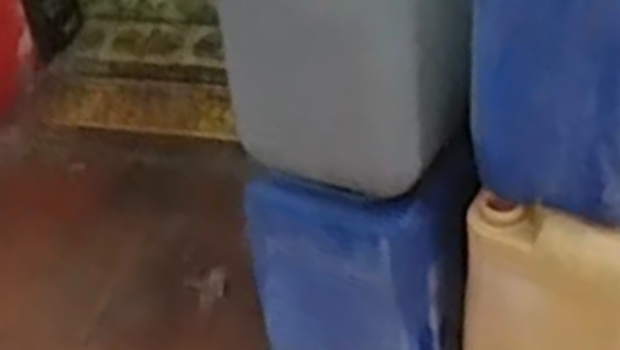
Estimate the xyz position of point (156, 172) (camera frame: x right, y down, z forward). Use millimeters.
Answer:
(-300, -5, 2403)

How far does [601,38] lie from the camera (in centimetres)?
136.0

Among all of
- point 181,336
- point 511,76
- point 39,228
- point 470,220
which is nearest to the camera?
point 511,76

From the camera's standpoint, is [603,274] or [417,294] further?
[417,294]

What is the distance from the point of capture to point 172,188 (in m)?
2.356

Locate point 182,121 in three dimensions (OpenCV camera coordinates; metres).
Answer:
(-0.261, -0.110, 2.521)

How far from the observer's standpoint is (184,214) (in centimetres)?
228.4

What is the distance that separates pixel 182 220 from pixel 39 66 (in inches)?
23.17

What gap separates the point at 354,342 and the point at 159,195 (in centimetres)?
71.0

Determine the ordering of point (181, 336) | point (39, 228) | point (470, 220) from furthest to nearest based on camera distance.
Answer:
point (39, 228) > point (181, 336) > point (470, 220)

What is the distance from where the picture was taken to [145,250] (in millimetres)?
2224

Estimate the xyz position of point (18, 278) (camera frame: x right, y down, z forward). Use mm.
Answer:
(-525, 186, 2206)

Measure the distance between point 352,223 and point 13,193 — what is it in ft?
3.205

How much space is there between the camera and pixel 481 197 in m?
1.607

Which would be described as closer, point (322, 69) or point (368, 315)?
point (322, 69)

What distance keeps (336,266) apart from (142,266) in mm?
584

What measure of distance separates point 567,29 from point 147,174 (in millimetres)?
1192

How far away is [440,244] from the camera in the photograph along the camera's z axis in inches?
65.31

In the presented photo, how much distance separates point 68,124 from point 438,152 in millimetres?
1141

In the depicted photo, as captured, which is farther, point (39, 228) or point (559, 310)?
point (39, 228)

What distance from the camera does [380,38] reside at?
1466mm

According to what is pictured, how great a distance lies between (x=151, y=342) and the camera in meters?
2.021

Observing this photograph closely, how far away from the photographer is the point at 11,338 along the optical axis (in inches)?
81.35
